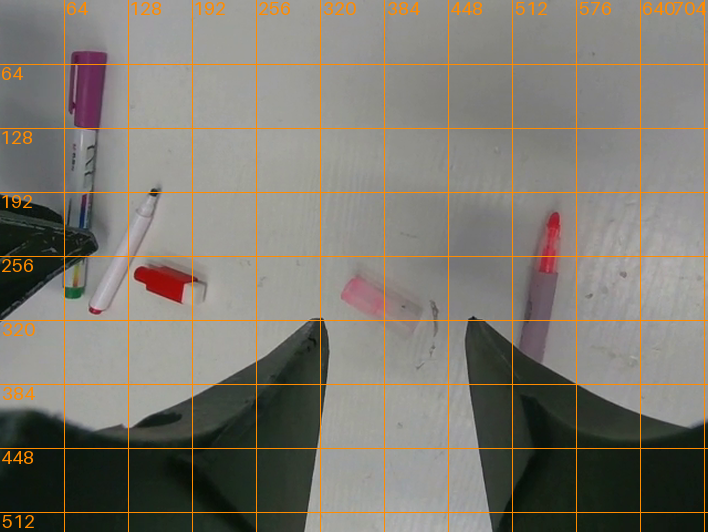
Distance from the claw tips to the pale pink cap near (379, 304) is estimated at 8.3 centimeters.
